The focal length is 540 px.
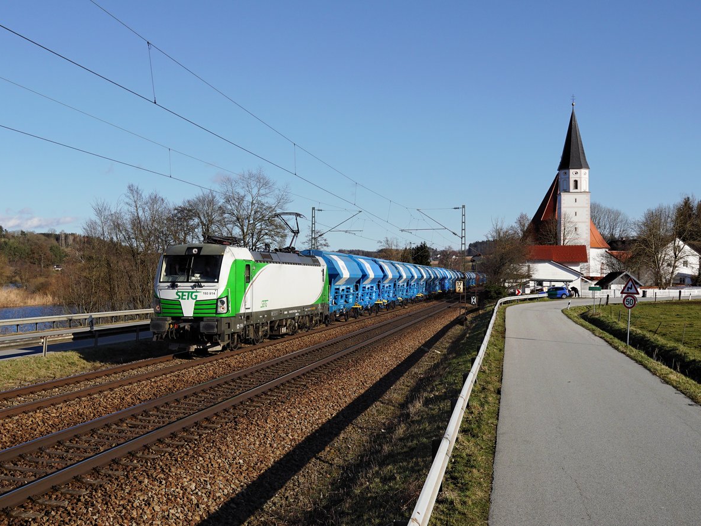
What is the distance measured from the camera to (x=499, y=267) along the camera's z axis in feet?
166

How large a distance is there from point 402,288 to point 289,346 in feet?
76.7

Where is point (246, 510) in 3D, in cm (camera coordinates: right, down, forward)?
(-120, 285, 621)

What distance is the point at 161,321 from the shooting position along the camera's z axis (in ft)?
47.9

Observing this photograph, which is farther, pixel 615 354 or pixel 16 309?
pixel 16 309

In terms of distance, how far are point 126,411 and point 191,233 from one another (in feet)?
114

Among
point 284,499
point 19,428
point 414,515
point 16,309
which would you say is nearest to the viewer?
point 414,515

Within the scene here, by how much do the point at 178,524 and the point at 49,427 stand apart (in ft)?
13.5

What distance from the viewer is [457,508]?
5.22 metres

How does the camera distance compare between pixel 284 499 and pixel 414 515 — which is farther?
pixel 284 499

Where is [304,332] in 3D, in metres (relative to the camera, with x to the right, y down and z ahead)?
(-1.97, 2.96, 23.03)

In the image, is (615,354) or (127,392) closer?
(127,392)

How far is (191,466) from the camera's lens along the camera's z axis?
23.1 feet

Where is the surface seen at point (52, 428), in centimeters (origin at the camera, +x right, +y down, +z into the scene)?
(-468, 260, 848)

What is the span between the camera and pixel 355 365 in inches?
598

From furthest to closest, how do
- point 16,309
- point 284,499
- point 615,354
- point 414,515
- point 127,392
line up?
1. point 16,309
2. point 615,354
3. point 127,392
4. point 284,499
5. point 414,515

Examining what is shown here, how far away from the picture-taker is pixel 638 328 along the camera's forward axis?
27945mm

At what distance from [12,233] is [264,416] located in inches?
3092

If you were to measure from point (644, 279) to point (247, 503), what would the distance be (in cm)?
7598

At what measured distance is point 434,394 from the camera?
37.2 ft

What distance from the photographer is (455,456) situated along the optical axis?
6.78m

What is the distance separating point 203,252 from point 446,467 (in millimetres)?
10866

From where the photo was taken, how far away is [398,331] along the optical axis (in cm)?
2399
